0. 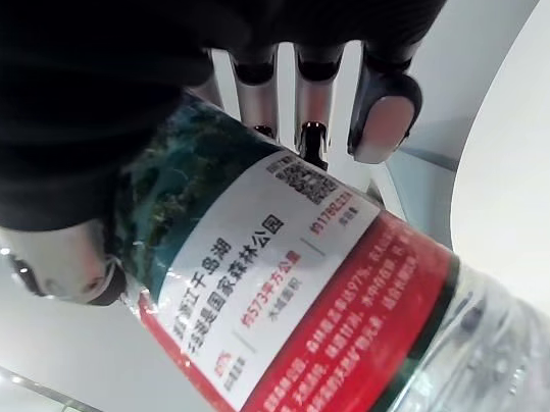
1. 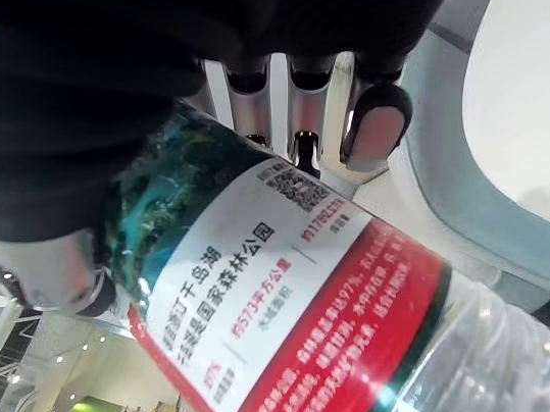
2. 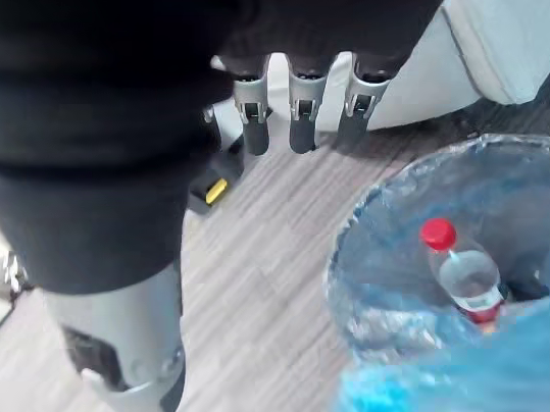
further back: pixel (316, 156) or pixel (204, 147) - pixel (316, 156)
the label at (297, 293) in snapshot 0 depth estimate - 6.5 cm
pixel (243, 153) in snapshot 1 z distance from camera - 8.3 cm
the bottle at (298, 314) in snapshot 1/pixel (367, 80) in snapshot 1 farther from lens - pixel (367, 80) in snapshot 1
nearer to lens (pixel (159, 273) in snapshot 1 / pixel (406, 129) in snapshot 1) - pixel (159, 273) in snapshot 1
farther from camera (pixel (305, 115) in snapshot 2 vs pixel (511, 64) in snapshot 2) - pixel (511, 64) in snapshot 2
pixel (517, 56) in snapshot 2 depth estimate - 41.4 cm
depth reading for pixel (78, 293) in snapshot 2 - 10.7 cm
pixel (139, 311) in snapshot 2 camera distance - 12.3 cm
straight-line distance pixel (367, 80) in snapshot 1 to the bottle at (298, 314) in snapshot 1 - 7.0 cm
